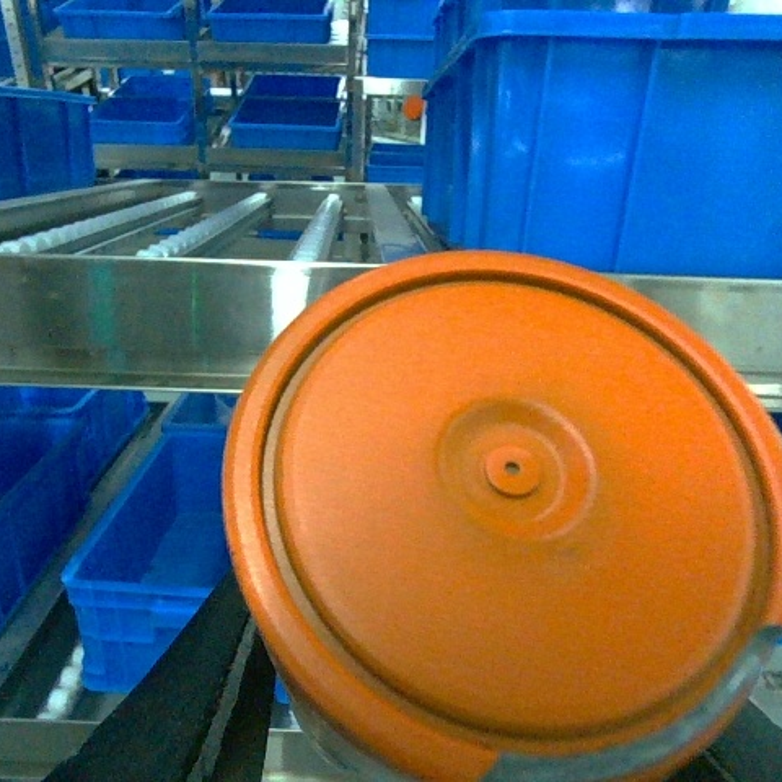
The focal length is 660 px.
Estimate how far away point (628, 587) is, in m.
0.064
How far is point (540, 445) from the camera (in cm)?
6.4
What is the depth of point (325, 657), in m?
0.063
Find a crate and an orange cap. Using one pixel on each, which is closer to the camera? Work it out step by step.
Crate: at (136, 610), depth: about 72.4 cm
Orange cap: at (515, 509), depth: about 6.4 cm
Depths: 6.4 < 72.4
Answer: orange cap
